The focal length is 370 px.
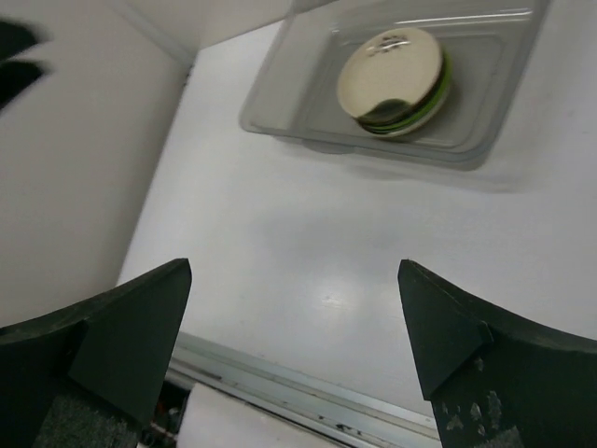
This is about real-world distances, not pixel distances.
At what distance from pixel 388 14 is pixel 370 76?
0.180 meters

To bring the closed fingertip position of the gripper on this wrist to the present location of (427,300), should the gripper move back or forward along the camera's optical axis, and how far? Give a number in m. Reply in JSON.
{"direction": "back", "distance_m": 0.035}

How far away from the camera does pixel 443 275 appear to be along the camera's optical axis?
445 millimetres

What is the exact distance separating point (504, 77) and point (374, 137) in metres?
0.189

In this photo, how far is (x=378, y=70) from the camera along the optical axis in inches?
21.01

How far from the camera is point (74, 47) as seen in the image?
2.630 ft

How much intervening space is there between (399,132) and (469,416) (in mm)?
466

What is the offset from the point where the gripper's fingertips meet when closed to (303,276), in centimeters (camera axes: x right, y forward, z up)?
(0.1, 40.8, -6.5)

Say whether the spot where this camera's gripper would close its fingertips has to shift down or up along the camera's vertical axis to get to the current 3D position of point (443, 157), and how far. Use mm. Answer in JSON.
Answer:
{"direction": "up", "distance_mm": 102}

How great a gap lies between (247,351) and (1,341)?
1.752ft

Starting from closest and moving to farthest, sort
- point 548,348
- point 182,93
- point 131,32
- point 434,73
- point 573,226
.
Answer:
point 548,348, point 573,226, point 434,73, point 131,32, point 182,93

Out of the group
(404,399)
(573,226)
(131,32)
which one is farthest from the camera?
(131,32)

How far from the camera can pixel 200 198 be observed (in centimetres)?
76.3

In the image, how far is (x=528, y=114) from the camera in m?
0.451

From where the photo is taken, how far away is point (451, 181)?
477 millimetres

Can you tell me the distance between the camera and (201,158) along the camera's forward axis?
0.810 m

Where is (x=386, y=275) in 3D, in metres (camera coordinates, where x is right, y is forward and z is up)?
(0.105, 0.484, -0.072)

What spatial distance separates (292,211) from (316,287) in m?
0.141

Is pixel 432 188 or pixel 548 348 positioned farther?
pixel 432 188

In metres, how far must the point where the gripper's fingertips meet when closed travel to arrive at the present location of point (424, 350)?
0.059

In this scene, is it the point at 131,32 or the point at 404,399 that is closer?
the point at 404,399

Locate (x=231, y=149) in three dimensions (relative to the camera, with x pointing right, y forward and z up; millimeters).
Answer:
(-155, 757, 148)

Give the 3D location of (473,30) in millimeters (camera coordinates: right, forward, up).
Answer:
(245, 532, 281)

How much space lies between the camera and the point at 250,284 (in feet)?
2.002

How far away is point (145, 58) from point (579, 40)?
0.917 meters

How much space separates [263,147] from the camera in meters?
0.706

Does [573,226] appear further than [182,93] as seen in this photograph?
No
